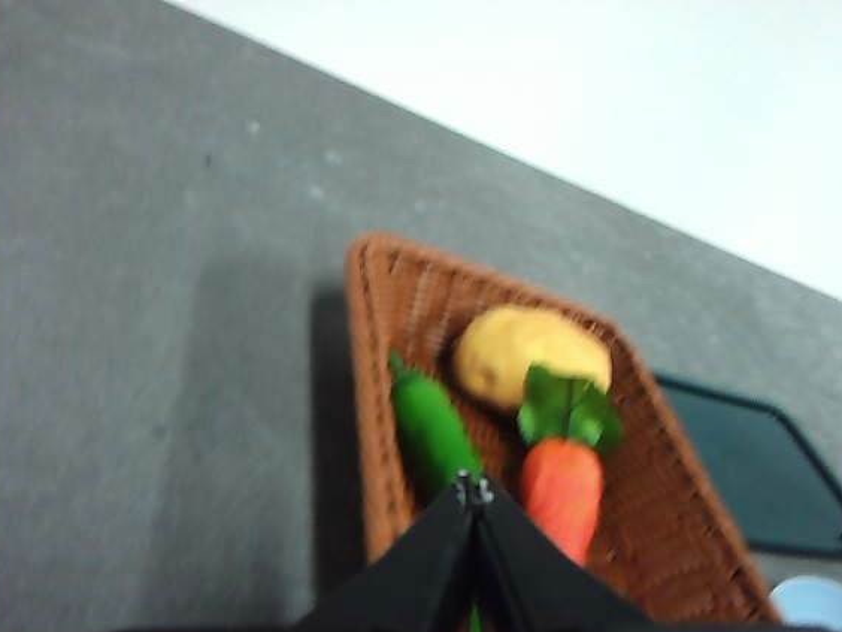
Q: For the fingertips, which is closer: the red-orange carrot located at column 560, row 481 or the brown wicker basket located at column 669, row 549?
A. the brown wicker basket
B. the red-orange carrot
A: B
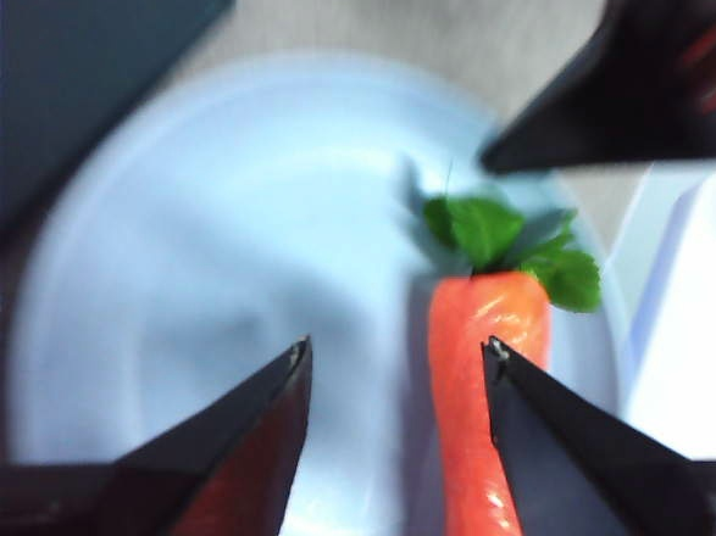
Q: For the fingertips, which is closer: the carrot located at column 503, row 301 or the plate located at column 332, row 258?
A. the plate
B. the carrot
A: B
